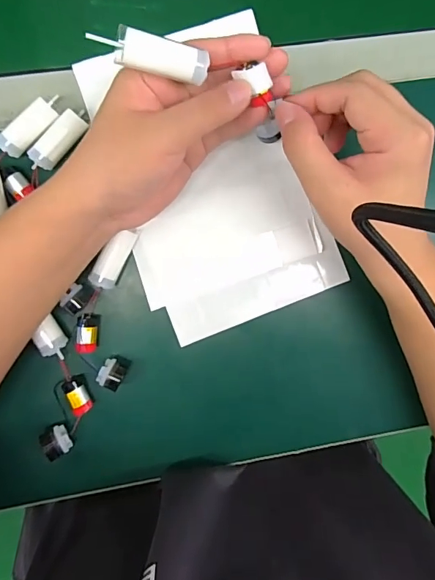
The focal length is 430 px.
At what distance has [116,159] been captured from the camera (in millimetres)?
235

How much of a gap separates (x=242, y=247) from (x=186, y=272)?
5.1 cm

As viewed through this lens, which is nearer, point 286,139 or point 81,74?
point 286,139

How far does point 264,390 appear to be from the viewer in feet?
1.253

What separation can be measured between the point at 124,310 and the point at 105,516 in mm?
150

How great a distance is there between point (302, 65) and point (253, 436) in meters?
0.329

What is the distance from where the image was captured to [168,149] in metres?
0.238

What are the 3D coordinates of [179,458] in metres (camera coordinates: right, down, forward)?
(-0.030, 0.134, 0.372)

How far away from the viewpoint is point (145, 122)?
0.770 feet

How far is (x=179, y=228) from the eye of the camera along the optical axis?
0.349 m

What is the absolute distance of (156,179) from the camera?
248 millimetres

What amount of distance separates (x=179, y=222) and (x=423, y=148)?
19.3cm

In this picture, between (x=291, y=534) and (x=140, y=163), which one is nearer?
(x=140, y=163)

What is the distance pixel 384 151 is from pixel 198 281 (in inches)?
7.18

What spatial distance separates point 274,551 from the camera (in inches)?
11.60

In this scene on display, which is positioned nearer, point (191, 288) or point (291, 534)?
point (291, 534)

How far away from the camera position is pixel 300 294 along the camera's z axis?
1.170 feet

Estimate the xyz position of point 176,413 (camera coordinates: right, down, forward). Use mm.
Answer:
(-33, 99, 373)

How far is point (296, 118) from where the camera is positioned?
0.243 metres

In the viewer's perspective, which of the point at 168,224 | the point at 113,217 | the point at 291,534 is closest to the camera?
the point at 113,217

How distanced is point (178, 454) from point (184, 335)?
0.098m

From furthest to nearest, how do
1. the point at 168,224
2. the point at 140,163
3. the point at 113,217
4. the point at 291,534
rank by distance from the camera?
the point at 168,224
the point at 291,534
the point at 113,217
the point at 140,163

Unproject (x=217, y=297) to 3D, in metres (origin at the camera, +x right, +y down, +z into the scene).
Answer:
(0.000, 0.004, 0.358)
